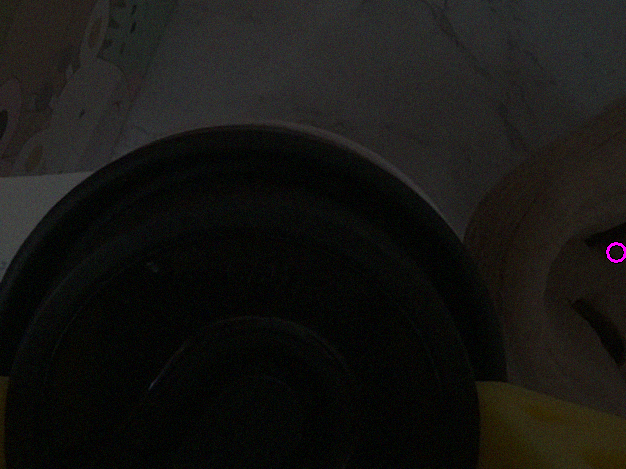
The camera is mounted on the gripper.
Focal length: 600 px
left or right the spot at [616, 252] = right
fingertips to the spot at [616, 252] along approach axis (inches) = 3.0
